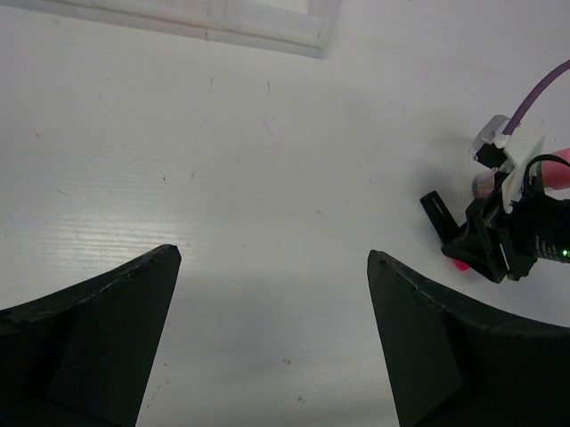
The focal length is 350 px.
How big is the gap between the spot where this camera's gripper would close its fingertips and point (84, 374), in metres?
0.082

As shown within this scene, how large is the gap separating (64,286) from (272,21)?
33.1 centimetres

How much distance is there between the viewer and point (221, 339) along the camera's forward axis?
338 millimetres

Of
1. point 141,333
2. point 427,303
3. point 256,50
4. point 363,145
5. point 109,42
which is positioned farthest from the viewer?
point 363,145

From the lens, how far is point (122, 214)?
32.7 cm

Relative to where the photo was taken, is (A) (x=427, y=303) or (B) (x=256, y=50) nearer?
(A) (x=427, y=303)

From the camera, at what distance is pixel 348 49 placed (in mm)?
438

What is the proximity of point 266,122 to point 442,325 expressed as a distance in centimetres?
34.0

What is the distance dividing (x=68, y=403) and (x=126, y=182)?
28.5 centimetres

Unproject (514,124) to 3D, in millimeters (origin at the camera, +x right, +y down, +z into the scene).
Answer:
(200, -81, 302)

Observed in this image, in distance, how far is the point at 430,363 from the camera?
0.085 m

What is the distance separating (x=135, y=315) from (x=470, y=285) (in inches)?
17.33

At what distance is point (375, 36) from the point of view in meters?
0.455

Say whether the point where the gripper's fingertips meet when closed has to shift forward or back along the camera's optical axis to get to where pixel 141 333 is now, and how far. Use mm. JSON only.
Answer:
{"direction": "back", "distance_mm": 34}

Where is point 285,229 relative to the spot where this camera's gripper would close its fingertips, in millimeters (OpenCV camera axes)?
(6, -3, 226)

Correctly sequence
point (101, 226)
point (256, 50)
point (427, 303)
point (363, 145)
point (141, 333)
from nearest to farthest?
point (427, 303), point (141, 333), point (101, 226), point (256, 50), point (363, 145)

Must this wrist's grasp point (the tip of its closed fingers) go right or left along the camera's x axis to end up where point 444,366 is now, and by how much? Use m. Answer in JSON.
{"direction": "right", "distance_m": 0.042}

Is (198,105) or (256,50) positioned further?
(256,50)

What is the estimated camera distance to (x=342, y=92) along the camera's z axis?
16.72 inches

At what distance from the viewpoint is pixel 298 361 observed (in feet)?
1.177

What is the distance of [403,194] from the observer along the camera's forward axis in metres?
0.431

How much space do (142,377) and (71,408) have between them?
0.039m

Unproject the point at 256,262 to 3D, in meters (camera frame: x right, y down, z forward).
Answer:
(-0.029, 0.047, 0.361)

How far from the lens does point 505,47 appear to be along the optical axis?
533 mm

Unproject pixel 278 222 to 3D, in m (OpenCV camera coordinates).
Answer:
(-0.007, 0.006, 0.374)

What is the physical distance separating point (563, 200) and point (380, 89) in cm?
23.6

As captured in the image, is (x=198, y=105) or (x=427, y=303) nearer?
(x=427, y=303)
